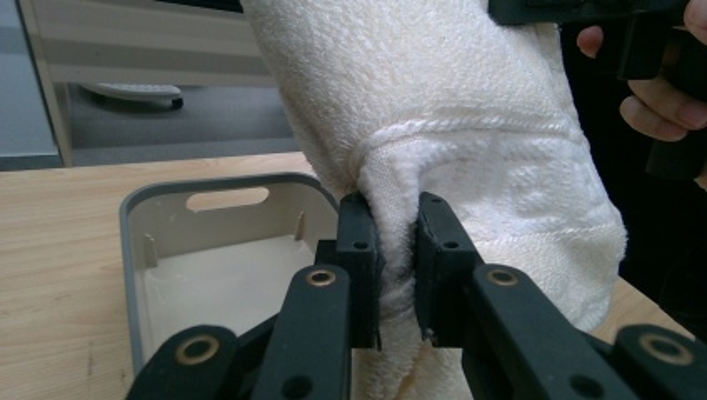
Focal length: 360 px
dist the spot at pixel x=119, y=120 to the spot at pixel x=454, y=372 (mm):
1850
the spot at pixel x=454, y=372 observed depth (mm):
95
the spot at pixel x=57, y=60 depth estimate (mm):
1092
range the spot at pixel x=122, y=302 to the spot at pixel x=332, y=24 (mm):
330
